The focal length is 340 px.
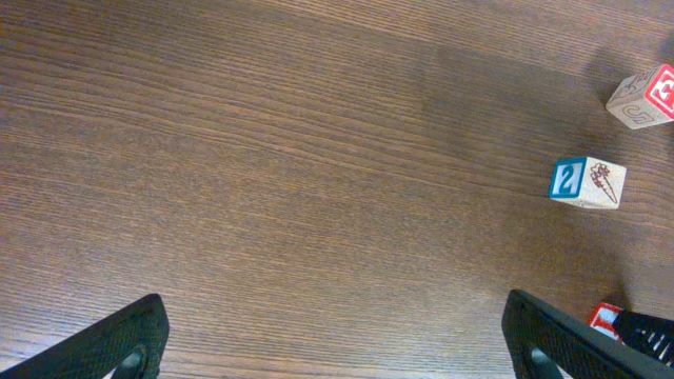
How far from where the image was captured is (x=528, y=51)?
0.866ft

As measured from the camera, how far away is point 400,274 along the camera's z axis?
24.7cm

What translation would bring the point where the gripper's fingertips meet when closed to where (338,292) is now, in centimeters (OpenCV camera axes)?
(0.2, 3.8, 14.6)

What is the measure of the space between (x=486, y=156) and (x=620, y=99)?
4.39 inches

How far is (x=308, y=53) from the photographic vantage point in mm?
247

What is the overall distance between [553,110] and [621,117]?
54 millimetres

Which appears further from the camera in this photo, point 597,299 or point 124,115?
point 597,299

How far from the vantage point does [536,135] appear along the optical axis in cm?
26.2

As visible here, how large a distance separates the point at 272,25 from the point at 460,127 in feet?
0.515

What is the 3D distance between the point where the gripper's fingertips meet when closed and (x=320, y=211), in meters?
0.149

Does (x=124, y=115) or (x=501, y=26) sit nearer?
(x=124, y=115)

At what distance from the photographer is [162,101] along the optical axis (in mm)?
235

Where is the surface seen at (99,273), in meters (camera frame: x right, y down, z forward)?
(-0.159, 0.055, 0.226)

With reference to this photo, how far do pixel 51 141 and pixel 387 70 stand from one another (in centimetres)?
23.6

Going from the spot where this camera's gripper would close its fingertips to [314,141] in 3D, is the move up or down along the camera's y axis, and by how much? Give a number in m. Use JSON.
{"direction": "up", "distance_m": 0.069}

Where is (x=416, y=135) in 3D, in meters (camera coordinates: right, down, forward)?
(0.058, -0.041, 0.252)

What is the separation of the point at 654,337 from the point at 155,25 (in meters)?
0.384

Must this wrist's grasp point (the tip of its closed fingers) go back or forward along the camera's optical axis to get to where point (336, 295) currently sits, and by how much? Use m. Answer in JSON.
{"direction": "forward", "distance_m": 0.146}

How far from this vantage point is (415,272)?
0.248 meters

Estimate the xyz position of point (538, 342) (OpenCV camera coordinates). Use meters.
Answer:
(0.047, 0.036, 0.080)

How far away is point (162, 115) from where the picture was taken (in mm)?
234

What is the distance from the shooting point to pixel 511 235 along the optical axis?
0.841 feet

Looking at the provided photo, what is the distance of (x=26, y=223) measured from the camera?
0.223 metres

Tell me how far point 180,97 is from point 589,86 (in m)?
0.311
